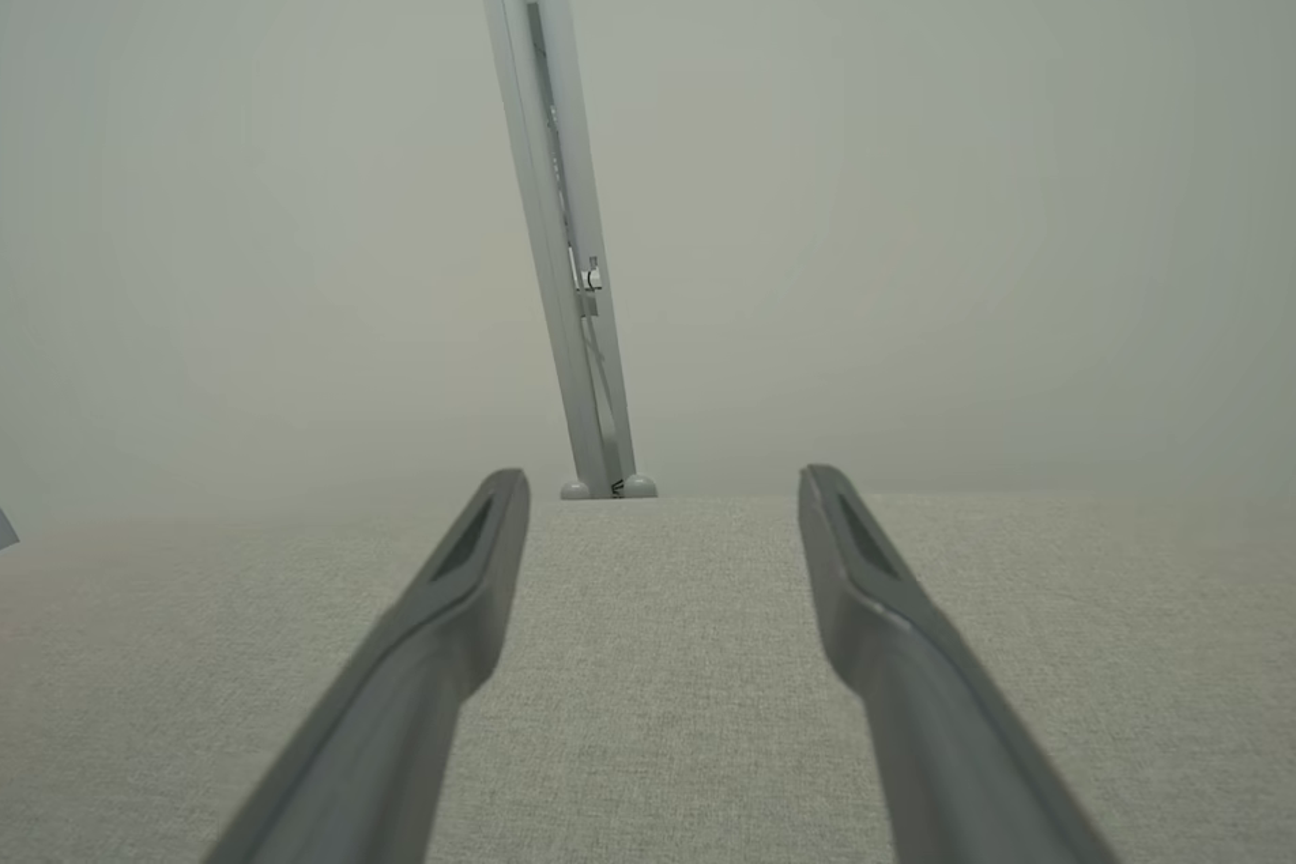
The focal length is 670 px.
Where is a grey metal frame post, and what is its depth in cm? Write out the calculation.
Pixel: (549, 124)
Edges: (521, 196), (594, 184)
Size in pixels = √((594 - 521)² + (196 - 184)²) = 74 px
Physical size ≈ 7.2 cm
Depth = focal length × physical size / size in pixels = 670 × 7.2 / 74 = 65.2 cm
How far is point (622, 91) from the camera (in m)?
0.605
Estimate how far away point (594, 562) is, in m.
0.387
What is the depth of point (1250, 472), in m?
0.609
